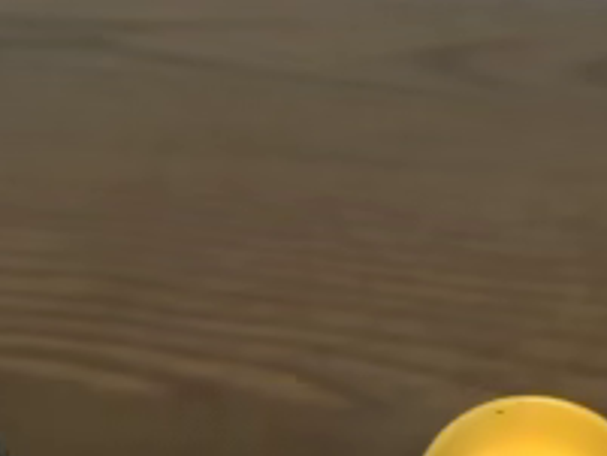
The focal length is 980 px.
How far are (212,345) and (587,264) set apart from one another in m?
0.144

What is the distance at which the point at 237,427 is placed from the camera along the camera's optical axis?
323 millimetres

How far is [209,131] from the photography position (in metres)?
0.468

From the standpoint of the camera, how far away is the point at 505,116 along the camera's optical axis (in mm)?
469

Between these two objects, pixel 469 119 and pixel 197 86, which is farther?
pixel 197 86

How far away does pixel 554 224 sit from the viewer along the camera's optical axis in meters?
0.396

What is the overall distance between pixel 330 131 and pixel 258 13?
14.0cm

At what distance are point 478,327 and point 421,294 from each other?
0.028m

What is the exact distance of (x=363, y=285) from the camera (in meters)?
0.375

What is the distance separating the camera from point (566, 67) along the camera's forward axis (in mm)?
504

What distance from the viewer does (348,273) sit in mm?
380

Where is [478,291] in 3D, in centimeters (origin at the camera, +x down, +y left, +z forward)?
(2.4, -6.6, 36.6)

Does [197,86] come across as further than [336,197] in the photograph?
Yes

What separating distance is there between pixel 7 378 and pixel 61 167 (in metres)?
0.128

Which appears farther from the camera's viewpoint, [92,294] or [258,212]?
[258,212]

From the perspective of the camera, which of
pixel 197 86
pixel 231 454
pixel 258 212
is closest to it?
pixel 231 454

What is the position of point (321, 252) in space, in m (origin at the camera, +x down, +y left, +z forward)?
(0.009, -0.008, 0.392)

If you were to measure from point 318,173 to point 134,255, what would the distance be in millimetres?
87

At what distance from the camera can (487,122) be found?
0.464m

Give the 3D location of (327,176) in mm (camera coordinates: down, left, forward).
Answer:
(-23, -12, 433)

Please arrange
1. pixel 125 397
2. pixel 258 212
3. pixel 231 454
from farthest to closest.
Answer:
pixel 258 212
pixel 125 397
pixel 231 454

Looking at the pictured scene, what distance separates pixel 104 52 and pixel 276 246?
0.648 feet

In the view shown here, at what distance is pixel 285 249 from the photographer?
395 mm
